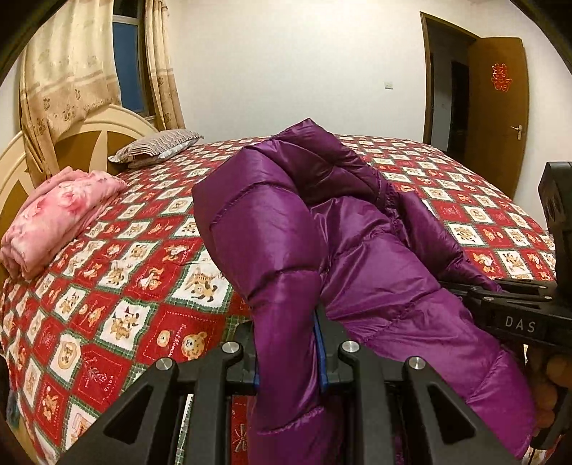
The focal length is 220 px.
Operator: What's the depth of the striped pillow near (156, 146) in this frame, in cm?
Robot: 104.7 centimeters
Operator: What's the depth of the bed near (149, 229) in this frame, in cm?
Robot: 44.8 centimeters
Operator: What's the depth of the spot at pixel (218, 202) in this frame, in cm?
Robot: 12.6 centimeters
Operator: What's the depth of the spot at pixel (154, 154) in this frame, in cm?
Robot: 100.2 centimeters
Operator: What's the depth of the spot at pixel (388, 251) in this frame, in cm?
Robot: 13.0 centimeters
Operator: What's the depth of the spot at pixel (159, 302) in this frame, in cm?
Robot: 25.9 centimeters
